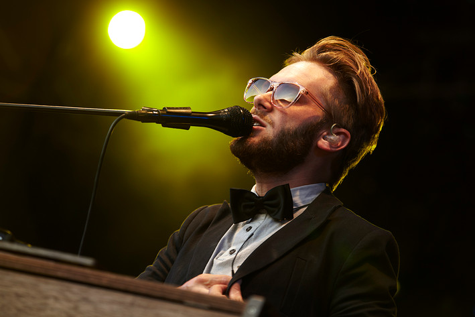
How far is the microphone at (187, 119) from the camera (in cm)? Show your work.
Edge pixels: (125, 118), (252, 118)
Physical span across the line of sight ≈ 20.9 cm
Span in the image = 252 - 125 = 127 px
Focal length ≈ 1720 px
Distance from the camera = focal length × physical span / span in the image = 1720 × 20.9 / 127 = 283.1 cm
